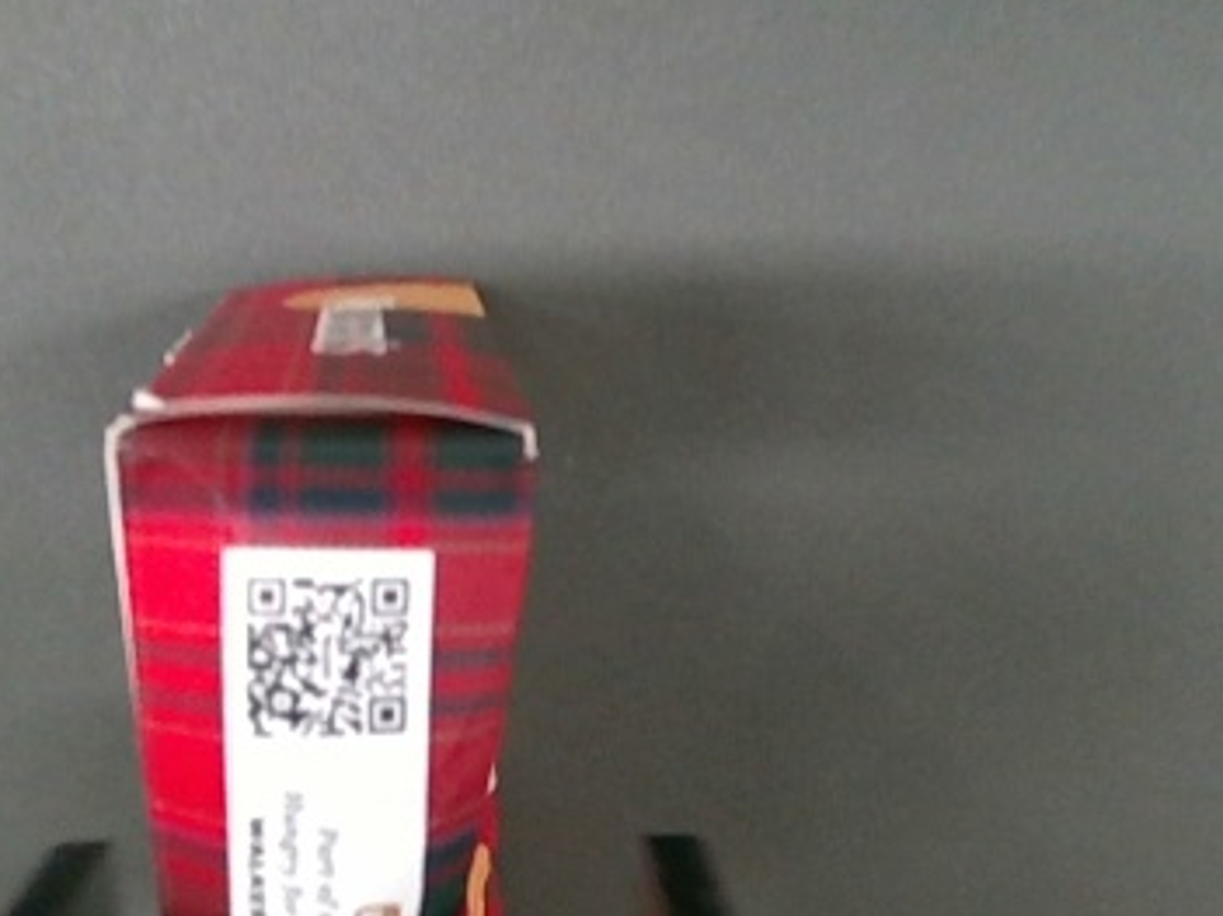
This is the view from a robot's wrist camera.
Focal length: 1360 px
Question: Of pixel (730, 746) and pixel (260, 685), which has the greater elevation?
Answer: pixel (260, 685)

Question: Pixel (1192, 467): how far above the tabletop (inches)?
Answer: 0.0 inches

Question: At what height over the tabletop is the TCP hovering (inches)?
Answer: 2.8 inches

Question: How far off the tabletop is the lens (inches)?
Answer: 8.6 inches

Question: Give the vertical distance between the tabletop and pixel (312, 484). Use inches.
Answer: 3.9 inches

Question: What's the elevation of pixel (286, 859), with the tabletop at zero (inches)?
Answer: 4.1 inches

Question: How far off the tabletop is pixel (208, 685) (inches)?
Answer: 4.0 inches

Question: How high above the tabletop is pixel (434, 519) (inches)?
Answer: 3.9 inches

